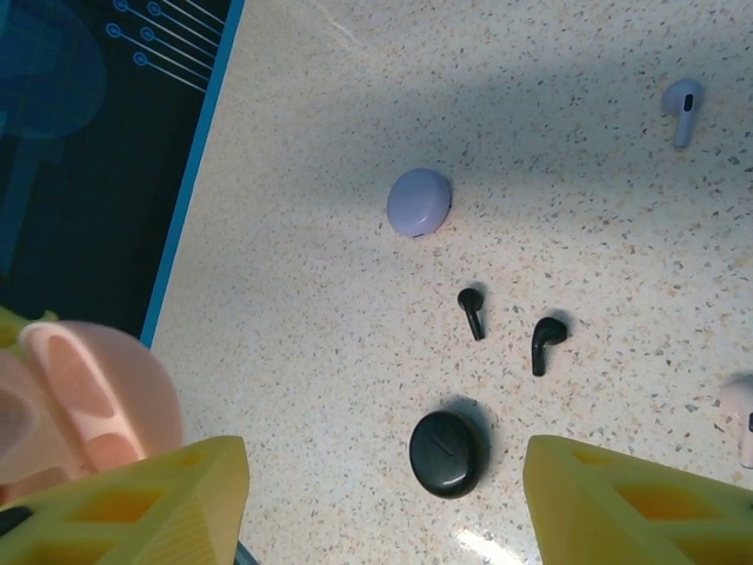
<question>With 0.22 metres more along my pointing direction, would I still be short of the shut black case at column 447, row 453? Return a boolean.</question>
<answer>False</answer>
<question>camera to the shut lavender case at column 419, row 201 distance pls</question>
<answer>0.312 metres</answer>
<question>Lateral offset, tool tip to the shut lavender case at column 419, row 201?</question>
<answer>0.025 metres to the right</answer>
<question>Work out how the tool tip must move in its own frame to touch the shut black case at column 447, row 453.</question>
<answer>0.037 metres to the right, 0.125 metres down, 0.121 metres forward</answer>
